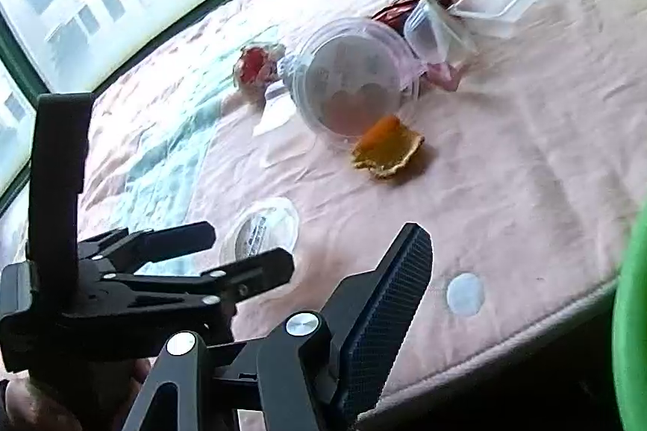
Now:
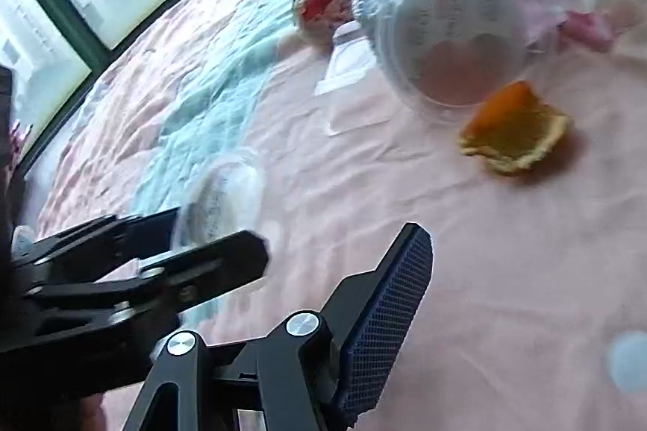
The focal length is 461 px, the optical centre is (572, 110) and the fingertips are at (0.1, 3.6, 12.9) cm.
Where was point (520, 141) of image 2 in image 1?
[392, 155]
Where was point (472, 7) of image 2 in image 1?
[359, 65]
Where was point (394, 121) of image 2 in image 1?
[311, 152]
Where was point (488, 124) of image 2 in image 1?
[369, 145]
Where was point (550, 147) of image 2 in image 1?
[410, 156]
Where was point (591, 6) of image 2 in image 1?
[444, 58]
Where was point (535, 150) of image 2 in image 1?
[401, 160]
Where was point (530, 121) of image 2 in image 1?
[399, 141]
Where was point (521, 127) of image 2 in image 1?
[392, 145]
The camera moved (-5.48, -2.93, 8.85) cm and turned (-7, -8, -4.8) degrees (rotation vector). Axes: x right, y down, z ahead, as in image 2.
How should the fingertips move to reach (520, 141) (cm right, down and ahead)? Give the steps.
In image 1: (392, 155)
Lens distortion: too large to triangulate
Depth by eye ~ 21.4 cm
Right of the camera = (x - centre x) * depth / focal length = (520 - 572) * 21.4 / 461 = -2.4 cm
Down from the camera = (y - centre y) * depth / focal length = (141 - 110) * 21.4 / 461 = 1.4 cm
From the fingertips = (right, down, depth) - fingertips = (-2.4, 1.4, 21.4) - (0.1, 3.6, 12.9) = (-2.5, -2.2, 8.5) cm
Is that point where the fingertips would close? no
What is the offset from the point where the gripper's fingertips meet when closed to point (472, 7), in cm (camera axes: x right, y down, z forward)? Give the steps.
In image 1: (359, 65)
Lens distortion: too large to triangulate
Depth by eye ~ 23.6 cm
Right of the camera ~ -5.3 cm
Down from the camera ~ -5.5 cm
From the fingertips = (right, down, depth) - fingertips = (-5.3, -5.5, 23.6) - (0.1, 3.6, 12.9) = (-5.4, -9.1, 10.7) cm
Is that point where the fingertips would close? no
